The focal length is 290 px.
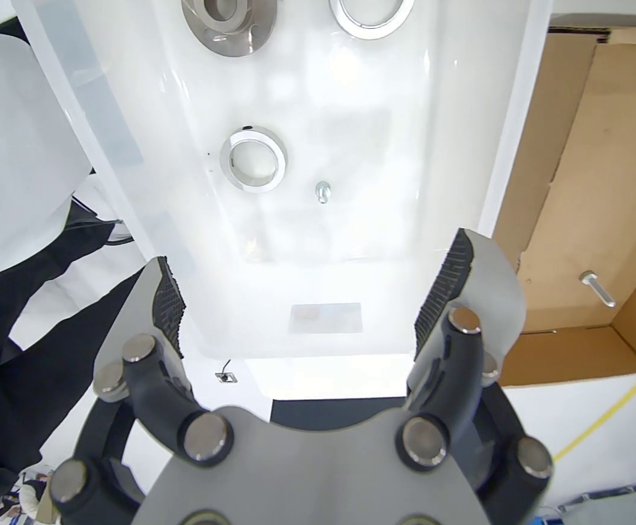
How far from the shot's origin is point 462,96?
187 millimetres

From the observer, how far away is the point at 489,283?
89 mm

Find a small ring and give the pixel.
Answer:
(253,158)

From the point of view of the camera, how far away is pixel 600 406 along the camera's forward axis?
2085 millimetres

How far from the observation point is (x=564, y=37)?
130 millimetres

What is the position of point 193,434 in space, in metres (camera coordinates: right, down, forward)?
(-0.025, 0.034, 0.058)

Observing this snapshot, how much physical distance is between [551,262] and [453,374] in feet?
0.96

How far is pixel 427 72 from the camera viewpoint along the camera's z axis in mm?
178

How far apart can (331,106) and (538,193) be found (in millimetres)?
147

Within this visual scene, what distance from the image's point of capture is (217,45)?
0.16m

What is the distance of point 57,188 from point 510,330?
0.36 m

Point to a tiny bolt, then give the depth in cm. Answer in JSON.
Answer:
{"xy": [322, 191], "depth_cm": 23.1}

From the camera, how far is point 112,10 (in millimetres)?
158

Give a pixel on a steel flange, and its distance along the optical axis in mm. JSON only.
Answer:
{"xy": [229, 2], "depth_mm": 145}

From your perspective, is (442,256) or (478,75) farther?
(442,256)

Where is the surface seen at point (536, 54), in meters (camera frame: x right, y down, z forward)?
(0.082, -0.078, 0.096)

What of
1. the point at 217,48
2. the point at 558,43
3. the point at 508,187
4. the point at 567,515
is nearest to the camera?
the point at 558,43

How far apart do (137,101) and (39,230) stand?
0.618ft

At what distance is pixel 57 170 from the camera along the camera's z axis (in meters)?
0.26

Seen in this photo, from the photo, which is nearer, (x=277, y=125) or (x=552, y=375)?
(x=277, y=125)
